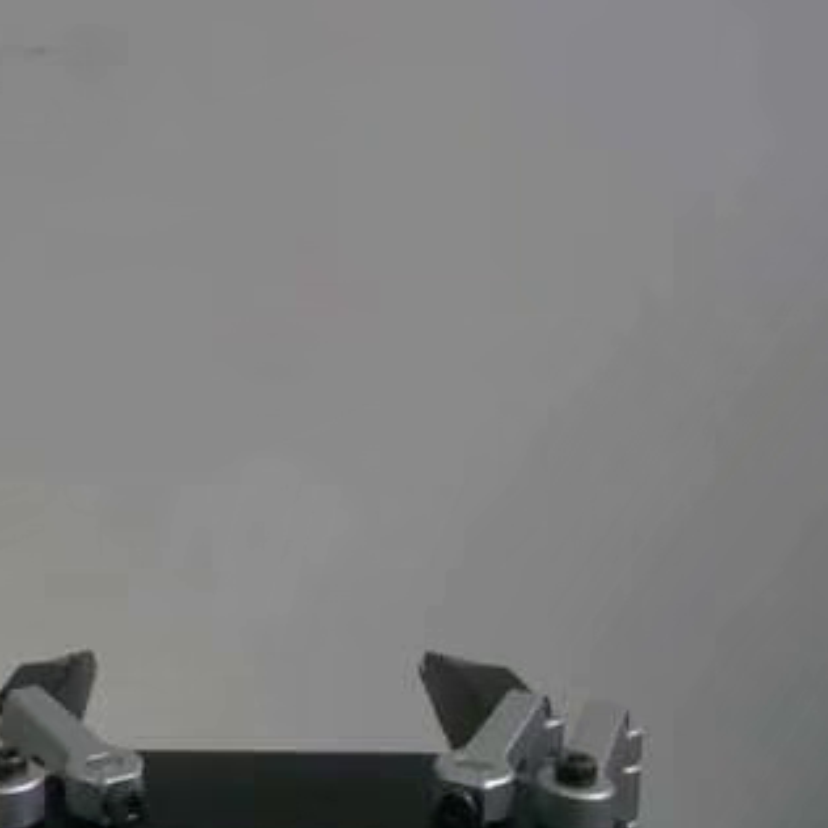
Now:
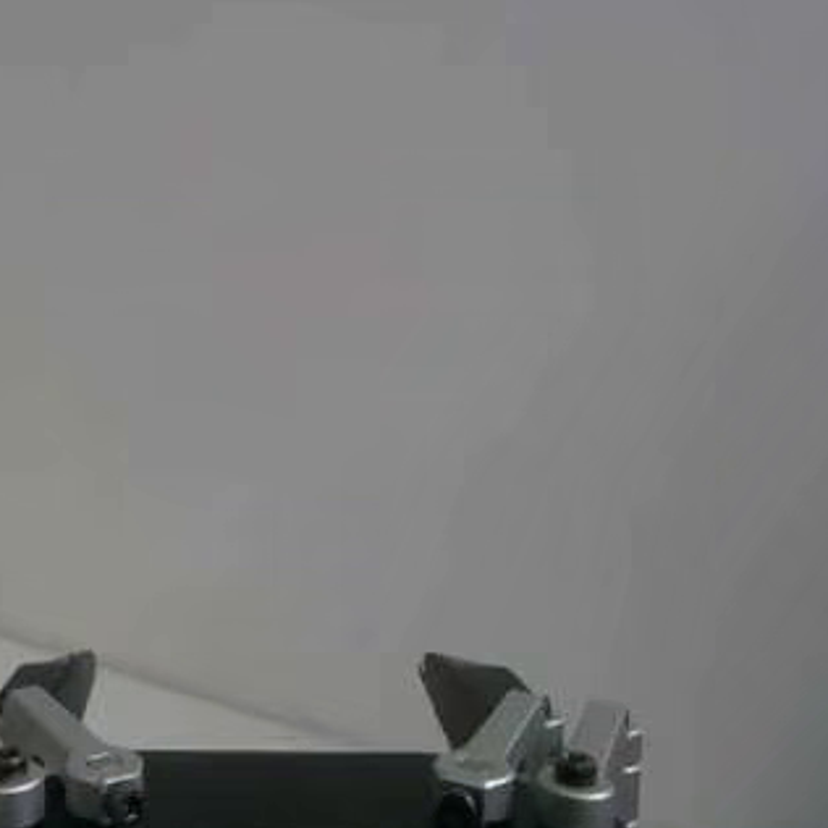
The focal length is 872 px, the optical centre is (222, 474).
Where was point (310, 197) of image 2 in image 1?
[232, 334]
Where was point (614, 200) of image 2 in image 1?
[514, 318]
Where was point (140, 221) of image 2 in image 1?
[74, 367]
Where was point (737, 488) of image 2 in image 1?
[660, 575]
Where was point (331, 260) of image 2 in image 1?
[258, 391]
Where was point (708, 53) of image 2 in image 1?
[583, 180]
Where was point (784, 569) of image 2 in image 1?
[714, 648]
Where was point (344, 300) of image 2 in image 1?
[274, 427]
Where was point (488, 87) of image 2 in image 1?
[387, 223]
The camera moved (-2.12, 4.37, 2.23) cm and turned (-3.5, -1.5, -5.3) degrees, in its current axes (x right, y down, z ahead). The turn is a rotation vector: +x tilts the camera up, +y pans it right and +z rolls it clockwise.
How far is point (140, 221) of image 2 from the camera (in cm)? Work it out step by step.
Same point in image 1: (74, 367)
Lens distortion: small
With the camera's turn undone = (74, 367) rotated by (3.5, 1.5, 5.3) degrees = (109, 301)
Shift in y = 301 - 221 = 80 px
Pixels from centre = 301 - 474 = -173 px
Depth = (focal length * move down - pixels from centre * move ahead) / shift = (872 * 4.37 - (-173) * 2.23) / 80 = (3810.64 - (-385.79)) / 80 = 4196.43 / 80 = 52.5 cm
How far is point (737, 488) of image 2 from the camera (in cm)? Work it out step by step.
Same point in image 1: (660, 575)
Lens distortion: small
With the camera's turn undone = (660, 575) rotated by (3.5, 1.5, 5.3) degrees = (677, 564)
Shift in y = 564 - 488 = 76 px
Pixels from centre = 564 - 474 = 90 px
Depth = (focal length * move down - pixels from centre * move ahead) / shift = (872 * 4.37 - 90 * 2.23) / 76 = (3810.64 - 200.7) / 76 = 3609.94 / 76 = 47.5 cm
